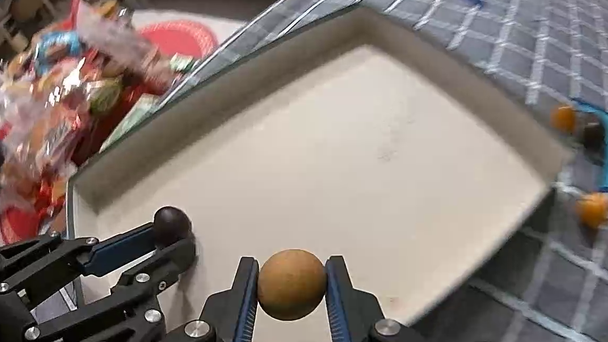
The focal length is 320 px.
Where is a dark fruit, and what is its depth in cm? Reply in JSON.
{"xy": [170, 224], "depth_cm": 18.0}
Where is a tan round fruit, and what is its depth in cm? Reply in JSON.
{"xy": [293, 277], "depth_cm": 10.4}
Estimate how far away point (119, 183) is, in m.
0.24
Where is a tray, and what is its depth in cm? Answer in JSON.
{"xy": [351, 139], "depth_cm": 20.5}
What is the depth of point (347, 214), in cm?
17.9
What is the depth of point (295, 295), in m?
0.10
